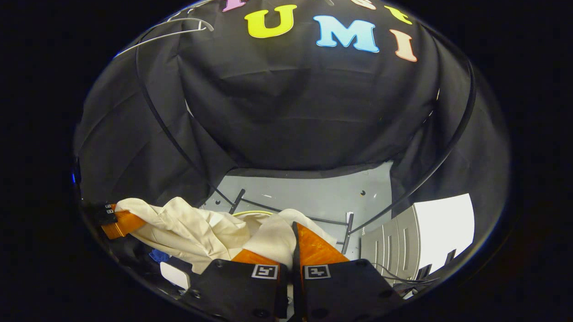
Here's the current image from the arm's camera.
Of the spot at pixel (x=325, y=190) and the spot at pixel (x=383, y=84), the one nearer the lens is the spot at pixel (x=383, y=84).
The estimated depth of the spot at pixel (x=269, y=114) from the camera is 87.6 cm.
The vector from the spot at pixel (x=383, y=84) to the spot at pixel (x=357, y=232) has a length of 118.7 cm.
